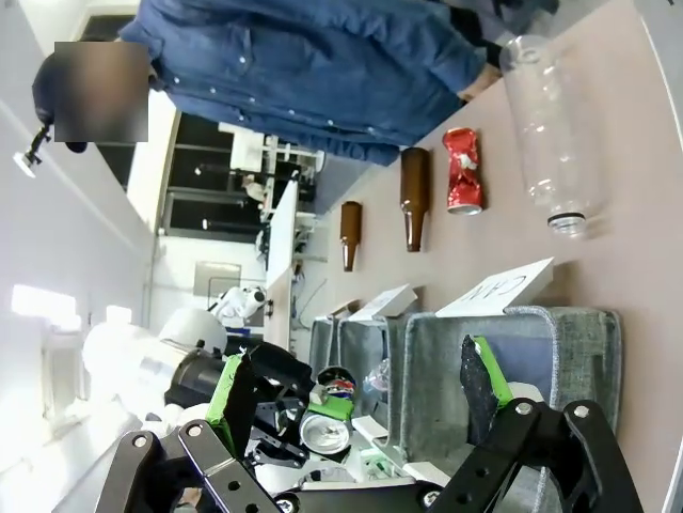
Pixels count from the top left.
Input: Is the camera more than 600 centimeters away from point (90, 224)?
Output: No.
Input: Is the camera more than 30 centimeters away from point (441, 429)?
Output: Yes.
Input: Is the camera more than 50 centimeters away from point (335, 33)?
Output: Yes.
Input: Is the camera more than 50 centimeters away from point (433, 266)?
Output: Yes.
